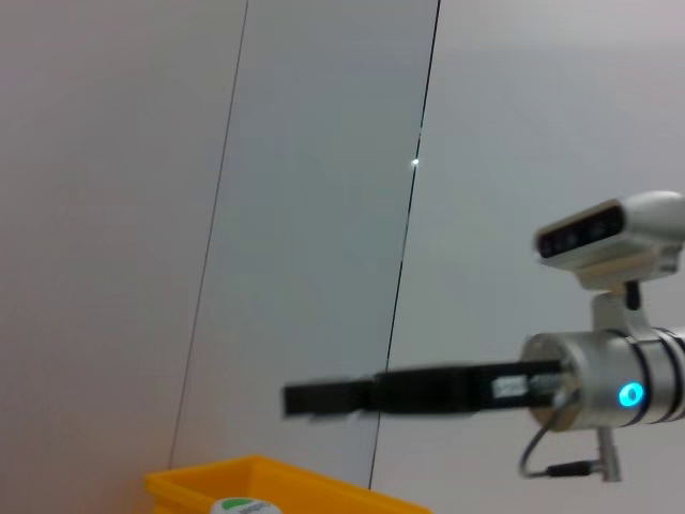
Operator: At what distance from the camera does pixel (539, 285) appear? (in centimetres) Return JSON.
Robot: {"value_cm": 84.7}
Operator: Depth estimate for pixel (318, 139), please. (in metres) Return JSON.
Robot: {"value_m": 0.722}
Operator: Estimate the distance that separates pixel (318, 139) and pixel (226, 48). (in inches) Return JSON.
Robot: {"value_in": 6.6}
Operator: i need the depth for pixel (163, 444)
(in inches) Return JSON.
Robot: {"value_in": 22.0}
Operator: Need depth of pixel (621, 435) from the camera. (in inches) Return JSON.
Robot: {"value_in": 30.9}
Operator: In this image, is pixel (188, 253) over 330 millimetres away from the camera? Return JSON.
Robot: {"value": true}
